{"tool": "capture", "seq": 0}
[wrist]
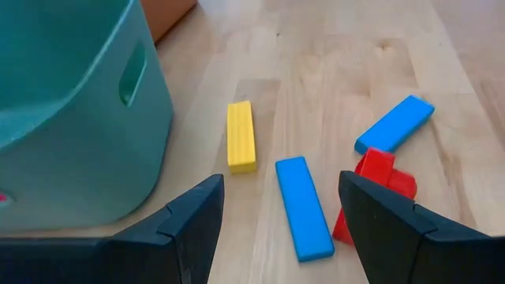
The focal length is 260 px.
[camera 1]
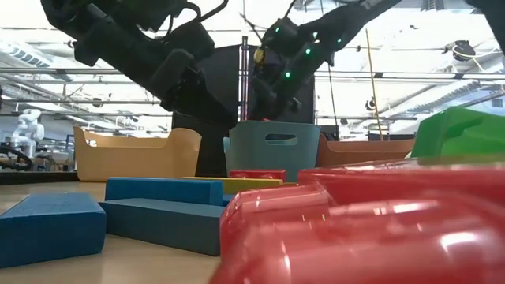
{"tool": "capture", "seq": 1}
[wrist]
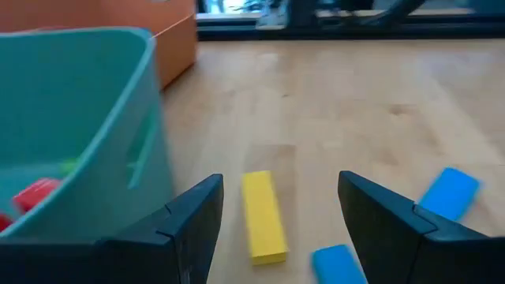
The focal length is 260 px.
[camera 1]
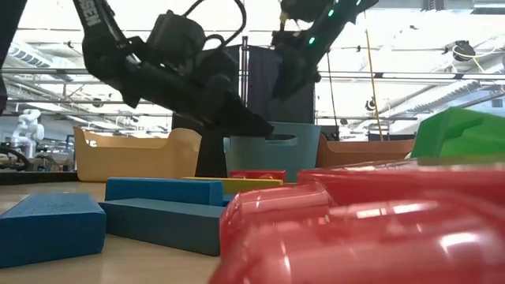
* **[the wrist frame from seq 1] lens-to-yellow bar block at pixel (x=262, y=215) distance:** 7 inches
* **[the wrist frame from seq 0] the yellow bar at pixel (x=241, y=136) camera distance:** 9 inches
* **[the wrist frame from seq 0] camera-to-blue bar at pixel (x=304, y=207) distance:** 7 inches
